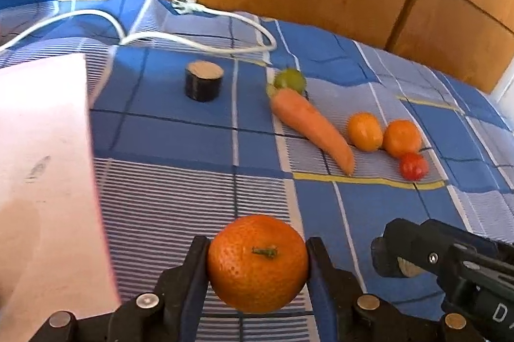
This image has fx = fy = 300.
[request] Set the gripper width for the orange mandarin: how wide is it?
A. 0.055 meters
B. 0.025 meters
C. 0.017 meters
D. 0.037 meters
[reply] D
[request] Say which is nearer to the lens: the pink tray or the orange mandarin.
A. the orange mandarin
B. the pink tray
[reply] A
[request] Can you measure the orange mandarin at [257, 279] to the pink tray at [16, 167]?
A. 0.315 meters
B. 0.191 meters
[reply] B
